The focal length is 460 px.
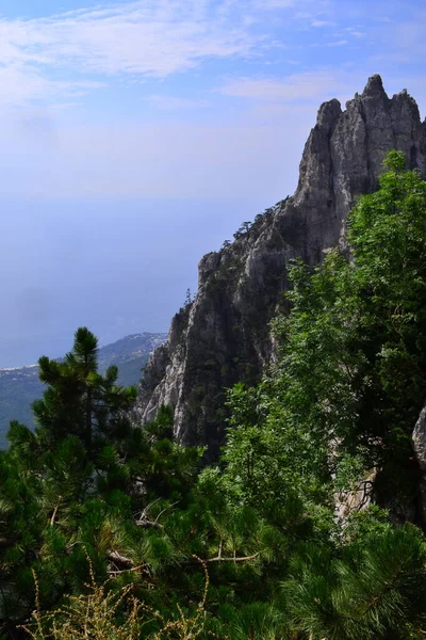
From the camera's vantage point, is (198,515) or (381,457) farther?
(381,457)

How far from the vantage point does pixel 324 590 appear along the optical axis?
3303mm

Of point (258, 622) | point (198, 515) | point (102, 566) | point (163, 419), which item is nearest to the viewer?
point (258, 622)

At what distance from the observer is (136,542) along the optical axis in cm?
475

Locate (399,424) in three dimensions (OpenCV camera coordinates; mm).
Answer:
(4929, 2738, 12227)

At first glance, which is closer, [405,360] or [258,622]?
[258,622]

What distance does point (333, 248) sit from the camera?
7481 cm

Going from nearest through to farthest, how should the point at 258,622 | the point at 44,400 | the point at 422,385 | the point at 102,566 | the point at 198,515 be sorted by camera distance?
the point at 258,622 < the point at 102,566 < the point at 198,515 < the point at 44,400 < the point at 422,385

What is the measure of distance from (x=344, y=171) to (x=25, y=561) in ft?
266

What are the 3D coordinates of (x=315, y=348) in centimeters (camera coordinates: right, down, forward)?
(265, 73, 1197)

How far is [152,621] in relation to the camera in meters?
4.14

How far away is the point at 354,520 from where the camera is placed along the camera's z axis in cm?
915

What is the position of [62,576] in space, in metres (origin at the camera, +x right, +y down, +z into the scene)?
(-1.44, 2.46, 4.45)

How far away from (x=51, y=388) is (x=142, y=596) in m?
4.78

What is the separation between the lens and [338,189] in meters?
78.6

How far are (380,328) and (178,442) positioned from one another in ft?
22.2

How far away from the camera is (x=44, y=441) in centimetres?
832

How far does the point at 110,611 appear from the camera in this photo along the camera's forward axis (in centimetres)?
328

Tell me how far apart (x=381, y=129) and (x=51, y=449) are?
81.9 meters

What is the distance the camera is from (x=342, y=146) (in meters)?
78.4

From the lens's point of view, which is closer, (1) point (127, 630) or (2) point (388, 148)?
(1) point (127, 630)

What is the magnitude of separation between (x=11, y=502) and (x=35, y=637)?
5.77 feet

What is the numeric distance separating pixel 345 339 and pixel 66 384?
24.2 ft
